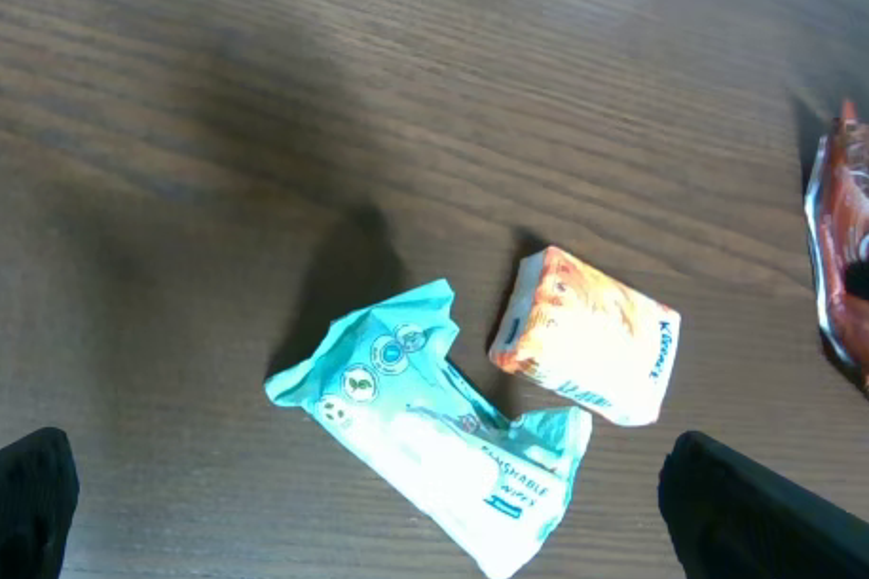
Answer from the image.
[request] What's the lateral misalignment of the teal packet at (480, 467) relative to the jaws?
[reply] 4.0 cm to the right, roughly.
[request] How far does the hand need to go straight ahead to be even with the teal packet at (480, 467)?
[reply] 8.6 cm ahead.
